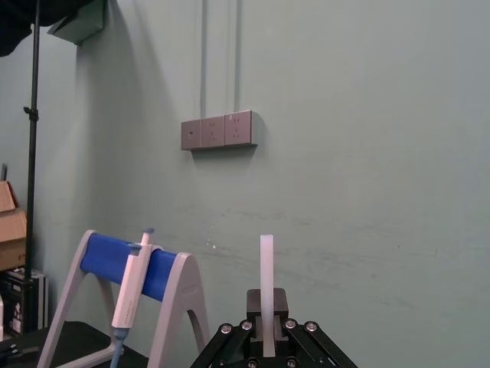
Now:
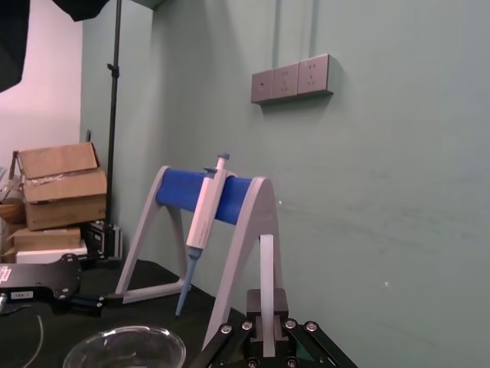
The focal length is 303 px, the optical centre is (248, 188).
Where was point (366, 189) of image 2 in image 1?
[291, 235]
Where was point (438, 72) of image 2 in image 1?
[342, 133]
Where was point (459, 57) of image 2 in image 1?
[358, 123]
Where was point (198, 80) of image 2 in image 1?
[127, 122]
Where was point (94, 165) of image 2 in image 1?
[11, 207]
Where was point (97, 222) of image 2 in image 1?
[16, 270]
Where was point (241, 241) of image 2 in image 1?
[167, 321]
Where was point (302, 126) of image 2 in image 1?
[230, 174]
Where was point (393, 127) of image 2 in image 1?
[310, 179]
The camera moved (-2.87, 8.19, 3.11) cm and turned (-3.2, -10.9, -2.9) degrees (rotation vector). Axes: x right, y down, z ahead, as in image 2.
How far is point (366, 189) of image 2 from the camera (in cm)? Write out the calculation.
In image 1: (291, 235)
Lens distortion: small
With the camera's turn undone = (291, 235) rotated by (3.2, 10.9, 2.9) degrees = (349, 223)
Shift in y = 223 - 189 = 34 px
Pixels from centre = 223 - 188 = 35 px
Depth = (focal length · move down - pixels from centre · move ahead) / shift = (303 · 8.19 - 35 · 3.11) / 34 = (2481.57 - 108.85) / 34 = 2372.72 / 34 = 69.8 cm
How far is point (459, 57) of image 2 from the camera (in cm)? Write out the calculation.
In image 1: (358, 123)
Lens distortion: small
With the camera's turn undone = (358, 123) rotated by (3.2, 10.9, 2.9) degrees = (435, 106)
Shift in y = 106 - 57 = 49 px
Pixels from centre = 106 - 188 = -82 px
Depth = (focal length · move down - pixels from centre · move ahead) / shift = (303 · 8.19 - (-82) · 3.11) / 49 = (2481.57 - (-255.02)) / 49 = 2736.59 / 49 = 55.8 cm
